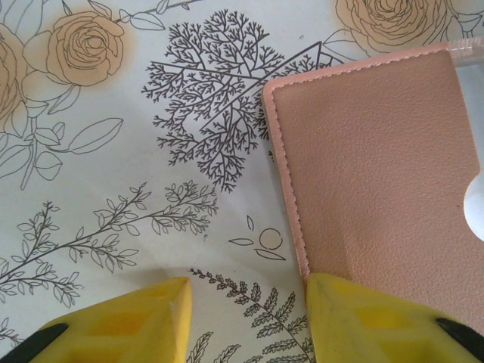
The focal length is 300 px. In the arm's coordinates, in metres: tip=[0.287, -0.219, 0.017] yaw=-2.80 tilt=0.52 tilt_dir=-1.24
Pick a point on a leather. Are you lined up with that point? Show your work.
Leather: at (372, 135)
Where the gripper would land: (250, 287)
Error right in the picture: about 0.040 m
Error up in the picture: about 0.049 m
Picture right, in the arm's axes = (cos(yaw), sin(yaw)) = (cos(-2.80), sin(-2.80)) = (-0.942, -0.335)
Picture up, in the arm's axes = (-sin(yaw), cos(yaw)) = (0.335, -0.942)
Move = error right * picture right + error up * picture up = 0.040 * (-0.942, -0.335) + 0.049 * (0.335, -0.942) = (-0.021, -0.060) m
Goal = tip + move = (0.287, -0.219) + (-0.021, -0.060) = (0.266, -0.279) m
Distance to move = sqrt((-0.021)^2 + (-0.060)^2) = 0.064 m
Lined up (within 0.02 m)? 0.064 >= 0.02, so no
